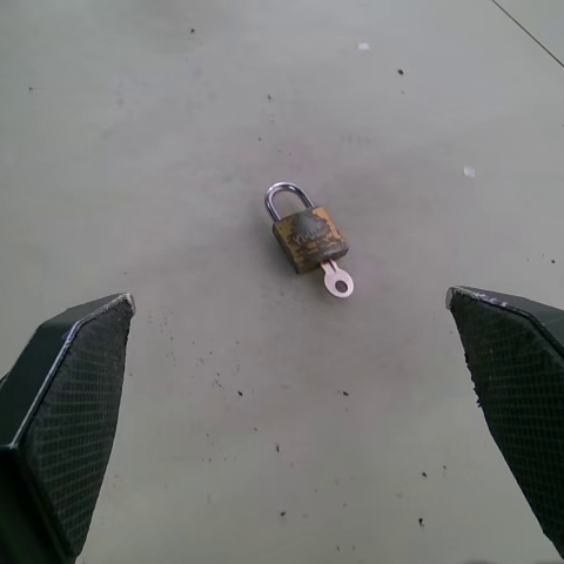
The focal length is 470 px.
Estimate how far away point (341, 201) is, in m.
0.211
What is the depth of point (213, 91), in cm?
23.7
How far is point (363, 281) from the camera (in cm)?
19.3
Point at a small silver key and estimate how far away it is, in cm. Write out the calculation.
Pixel: (335, 279)
Endpoints: (334, 260), (341, 297)
Apparent size = √((341 − 334)² + (297 − 260)²) = 38 px
Real size ≈ 1.6 cm
Depth = focal length × real size / apparent size = 470 × 1.6 / 38 = 19.8 cm
